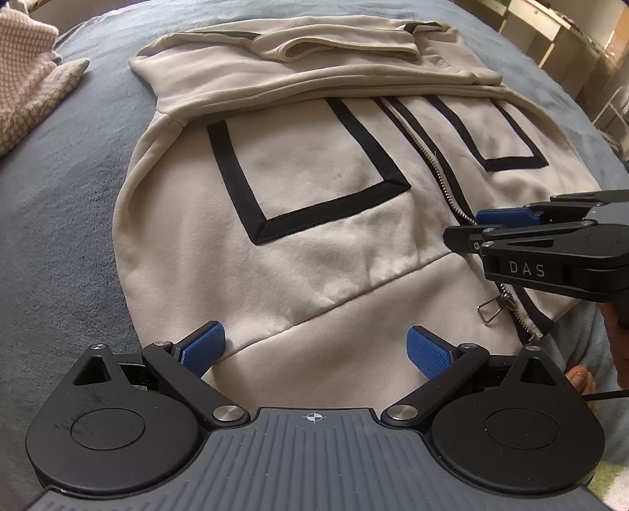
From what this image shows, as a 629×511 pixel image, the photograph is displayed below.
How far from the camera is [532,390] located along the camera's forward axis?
5.7cm

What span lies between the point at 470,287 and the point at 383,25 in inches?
15.02

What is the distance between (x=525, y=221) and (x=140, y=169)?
0.265 metres

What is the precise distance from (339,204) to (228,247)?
0.248ft

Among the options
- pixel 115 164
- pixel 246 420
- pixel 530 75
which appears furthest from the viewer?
pixel 530 75

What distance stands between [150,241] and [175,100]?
0.425ft

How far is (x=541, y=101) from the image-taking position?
0.344 meters

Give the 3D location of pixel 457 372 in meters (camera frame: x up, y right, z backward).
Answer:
(-0.035, 0.044, -0.080)

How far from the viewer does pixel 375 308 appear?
0.527 feet

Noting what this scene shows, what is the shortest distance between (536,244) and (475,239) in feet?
0.162

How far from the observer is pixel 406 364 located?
0.152 m

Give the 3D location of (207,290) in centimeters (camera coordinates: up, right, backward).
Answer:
(-1.7, -6.1, -15.8)

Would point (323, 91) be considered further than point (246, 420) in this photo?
Yes

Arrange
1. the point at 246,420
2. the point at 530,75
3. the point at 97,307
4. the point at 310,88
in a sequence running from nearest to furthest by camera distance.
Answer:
the point at 246,420
the point at 97,307
the point at 310,88
the point at 530,75

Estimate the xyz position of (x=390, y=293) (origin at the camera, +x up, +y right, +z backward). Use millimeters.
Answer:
(-19, 43, -165)

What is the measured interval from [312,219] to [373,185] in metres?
0.053

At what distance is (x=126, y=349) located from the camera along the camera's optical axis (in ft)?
0.463

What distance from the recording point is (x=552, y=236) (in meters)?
0.103

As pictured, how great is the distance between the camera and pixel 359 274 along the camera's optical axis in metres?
0.167

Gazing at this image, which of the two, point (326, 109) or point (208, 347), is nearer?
point (208, 347)

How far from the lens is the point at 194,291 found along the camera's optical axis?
157 mm

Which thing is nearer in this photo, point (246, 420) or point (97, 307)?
point (246, 420)

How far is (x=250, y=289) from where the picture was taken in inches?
6.32
